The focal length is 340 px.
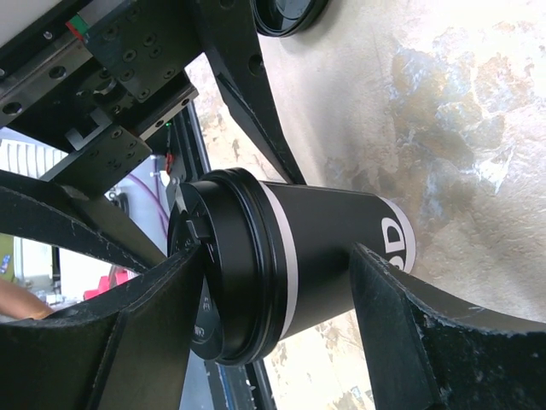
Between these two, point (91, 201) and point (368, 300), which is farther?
point (91, 201)

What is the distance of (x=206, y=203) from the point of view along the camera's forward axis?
128mm

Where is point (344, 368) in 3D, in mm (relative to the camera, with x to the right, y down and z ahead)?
(47, 115, 244)

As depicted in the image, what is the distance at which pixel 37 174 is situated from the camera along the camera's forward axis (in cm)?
78.5

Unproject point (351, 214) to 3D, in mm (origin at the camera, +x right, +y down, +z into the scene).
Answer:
(34, 2, 160)

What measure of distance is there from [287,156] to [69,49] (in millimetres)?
105

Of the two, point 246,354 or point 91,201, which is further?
point 91,201

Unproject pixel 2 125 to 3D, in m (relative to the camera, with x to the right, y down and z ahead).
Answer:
(-0.100, -0.030, 0.119)

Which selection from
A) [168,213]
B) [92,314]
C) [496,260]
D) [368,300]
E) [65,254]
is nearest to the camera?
[92,314]

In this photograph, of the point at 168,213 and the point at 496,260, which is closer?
the point at 496,260

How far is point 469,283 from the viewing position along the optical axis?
0.167 meters

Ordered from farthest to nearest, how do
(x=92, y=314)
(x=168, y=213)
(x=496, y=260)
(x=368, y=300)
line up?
(x=168, y=213), (x=496, y=260), (x=368, y=300), (x=92, y=314)

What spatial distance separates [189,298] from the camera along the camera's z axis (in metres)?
0.123

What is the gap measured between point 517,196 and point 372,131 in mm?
93

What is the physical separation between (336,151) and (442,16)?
0.330ft

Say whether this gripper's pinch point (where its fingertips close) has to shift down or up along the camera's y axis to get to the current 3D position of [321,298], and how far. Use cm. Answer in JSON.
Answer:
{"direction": "down", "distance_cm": 1.9}

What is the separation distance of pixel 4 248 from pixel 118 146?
2.542 metres

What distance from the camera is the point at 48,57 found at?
0.115 metres

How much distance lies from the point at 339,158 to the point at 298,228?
0.118m

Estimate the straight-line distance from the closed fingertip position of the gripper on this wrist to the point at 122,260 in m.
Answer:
0.075

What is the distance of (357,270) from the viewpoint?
13.4cm

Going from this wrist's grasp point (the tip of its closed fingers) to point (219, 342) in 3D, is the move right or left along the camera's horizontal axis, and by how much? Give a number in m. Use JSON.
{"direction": "left", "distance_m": 0.021}

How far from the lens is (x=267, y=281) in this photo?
12.2cm

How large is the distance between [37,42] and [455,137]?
0.597 ft

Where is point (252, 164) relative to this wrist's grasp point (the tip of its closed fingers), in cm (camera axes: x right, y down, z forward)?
(-2.6, -6.4, 19.2)

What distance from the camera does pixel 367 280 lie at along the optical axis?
0.120 metres

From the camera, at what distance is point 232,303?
0.390ft
